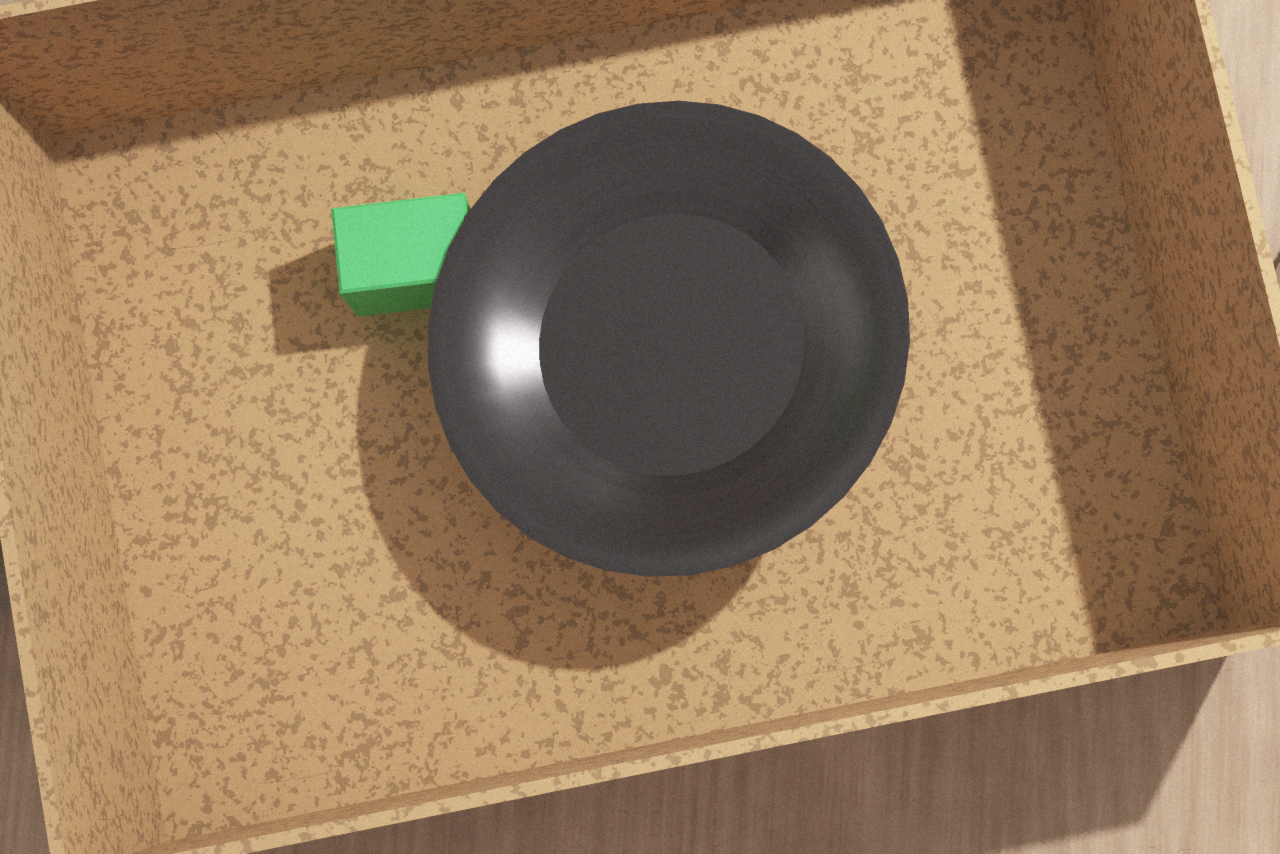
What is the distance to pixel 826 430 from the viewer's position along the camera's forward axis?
2.056ft

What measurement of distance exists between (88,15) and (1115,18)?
338 millimetres

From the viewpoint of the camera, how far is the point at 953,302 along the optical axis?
0.694 metres

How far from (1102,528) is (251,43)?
0.334 meters

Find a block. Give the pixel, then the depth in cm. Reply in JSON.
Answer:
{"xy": [394, 251], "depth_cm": 65.2}

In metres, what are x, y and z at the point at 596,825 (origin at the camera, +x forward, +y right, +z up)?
(0.674, -0.015, -0.137)

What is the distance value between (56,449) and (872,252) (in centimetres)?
27.0

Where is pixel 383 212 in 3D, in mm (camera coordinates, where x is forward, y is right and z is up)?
(654, -86, 72)

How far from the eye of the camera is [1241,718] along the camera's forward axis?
2.225ft

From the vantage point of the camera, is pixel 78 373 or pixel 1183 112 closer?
pixel 1183 112

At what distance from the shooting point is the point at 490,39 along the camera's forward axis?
2.264 feet

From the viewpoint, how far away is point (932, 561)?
26.86 inches

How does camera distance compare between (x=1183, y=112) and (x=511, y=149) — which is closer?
(x=1183, y=112)

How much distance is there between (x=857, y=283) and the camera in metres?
0.632

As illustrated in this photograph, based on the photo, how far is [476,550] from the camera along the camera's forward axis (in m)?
0.683

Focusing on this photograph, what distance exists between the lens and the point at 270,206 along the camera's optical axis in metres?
0.699

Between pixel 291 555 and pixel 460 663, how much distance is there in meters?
0.070
